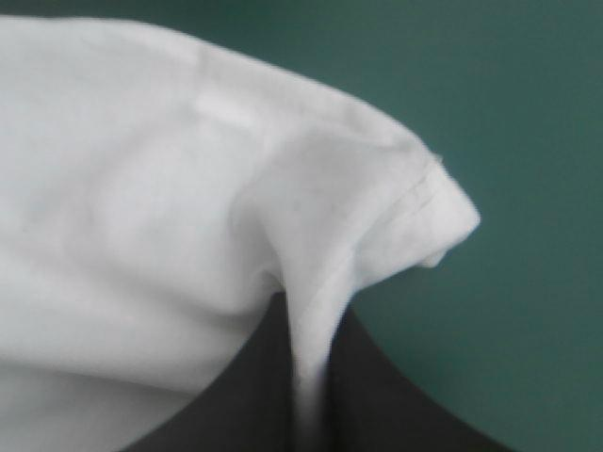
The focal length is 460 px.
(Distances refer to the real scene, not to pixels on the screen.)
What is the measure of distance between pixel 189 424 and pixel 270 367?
0.02 meters

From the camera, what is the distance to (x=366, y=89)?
182mm

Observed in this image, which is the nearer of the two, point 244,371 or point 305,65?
point 244,371

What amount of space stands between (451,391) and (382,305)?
3.9 centimetres

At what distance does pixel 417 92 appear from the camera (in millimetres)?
183

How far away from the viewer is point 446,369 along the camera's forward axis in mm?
169

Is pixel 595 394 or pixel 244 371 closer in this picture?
pixel 244 371

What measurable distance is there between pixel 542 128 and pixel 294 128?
0.10m

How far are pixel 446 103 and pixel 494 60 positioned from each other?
0.03m

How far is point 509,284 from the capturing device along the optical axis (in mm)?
174

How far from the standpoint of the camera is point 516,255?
0.17m

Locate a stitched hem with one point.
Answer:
(429, 193)

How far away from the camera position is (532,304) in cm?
17.3

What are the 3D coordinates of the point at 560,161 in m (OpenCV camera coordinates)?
(0.100, -0.016, 0.181)

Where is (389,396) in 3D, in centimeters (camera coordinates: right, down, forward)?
(1.4, 3.0, 7.4)

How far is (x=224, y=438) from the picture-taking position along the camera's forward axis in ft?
0.20

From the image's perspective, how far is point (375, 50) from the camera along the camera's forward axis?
185mm
